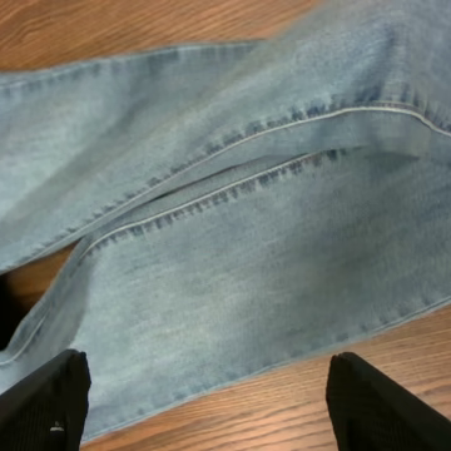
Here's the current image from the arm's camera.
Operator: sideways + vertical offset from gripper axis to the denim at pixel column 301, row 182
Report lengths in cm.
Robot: right 7.0 cm, then down 2.8 cm
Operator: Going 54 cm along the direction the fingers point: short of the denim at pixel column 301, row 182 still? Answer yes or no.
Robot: no
